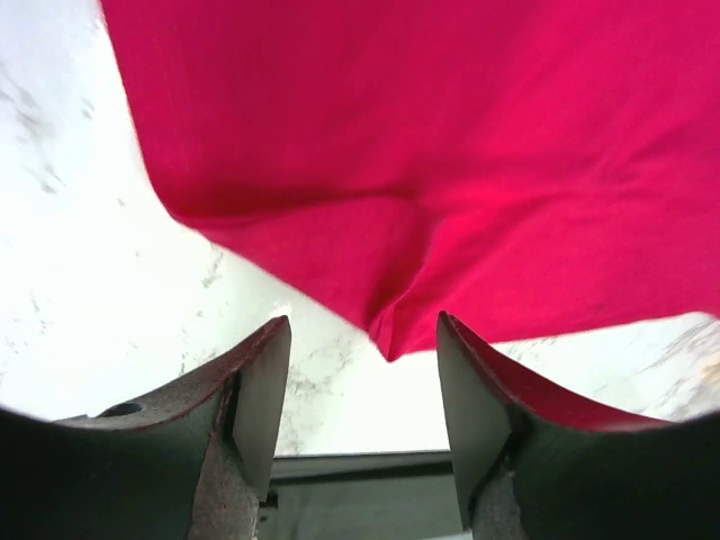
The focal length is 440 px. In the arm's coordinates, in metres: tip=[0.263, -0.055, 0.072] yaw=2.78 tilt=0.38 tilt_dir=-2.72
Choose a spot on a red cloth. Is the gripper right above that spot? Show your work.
Red cloth: pixel (501, 163)
Where the gripper would land: (325, 238)
Offset right in the picture: about 0.085 m
Offset up in the picture: about 0.024 m
Picture right, in the arm's axes = (cos(yaw), sin(yaw)) = (cos(2.78), sin(2.78)) = (-0.935, 0.354)
Picture up, in the arm's axes = (-sin(yaw), cos(yaw)) = (-0.354, -0.935)
Move = offset right * picture right + offset up * picture up = 0.085 * (-0.935, 0.354) + 0.024 * (-0.354, -0.935) = (-0.088, 0.008) m
New position = tip + move = (0.263, -0.055) + (-0.088, 0.008) = (0.175, -0.047) m
Distance to move = sqrt((-0.088)^2 + 0.008^2) = 0.088 m
Lined up (within 0.02 m)? 0.088 >= 0.02, so no
